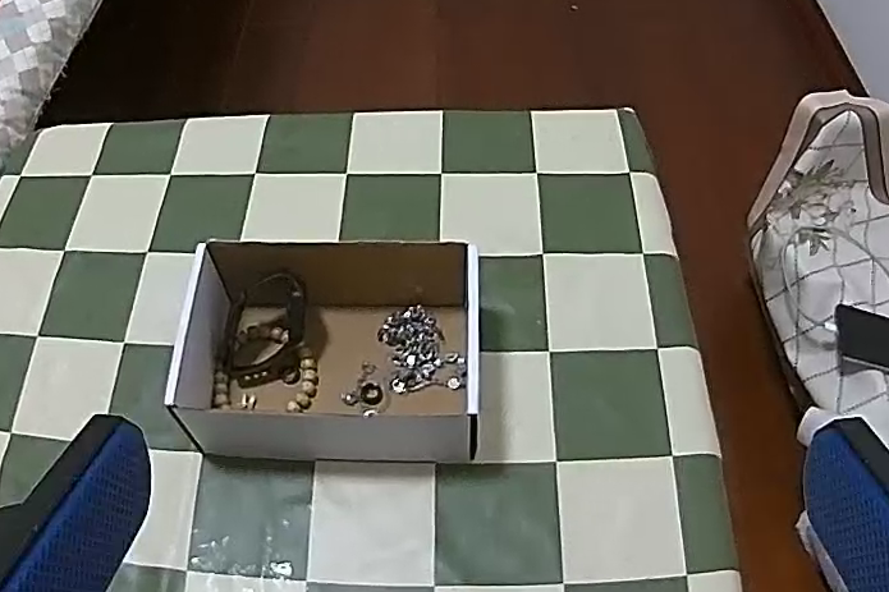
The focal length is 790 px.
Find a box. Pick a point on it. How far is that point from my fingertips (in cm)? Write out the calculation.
Where the fingertips would meet: at (482, 415), depth: about 12.9 cm
Box: at (356, 284), depth: about 52.9 cm
Forward = object depth - fingertip depth = 52.9 - 12.9 = 40.0 cm
Right of the fingertips: about -8.2 cm
Down from the fingertips: about 2.2 cm
Distance = sqrt(forward^2 + right^2 + down^2) = sqrt(40.0^2 + (-8.2)^2 + 2.2^2) = 40.9 cm
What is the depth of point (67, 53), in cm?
80.3
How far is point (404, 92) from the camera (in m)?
1.335
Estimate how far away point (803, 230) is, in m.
0.884
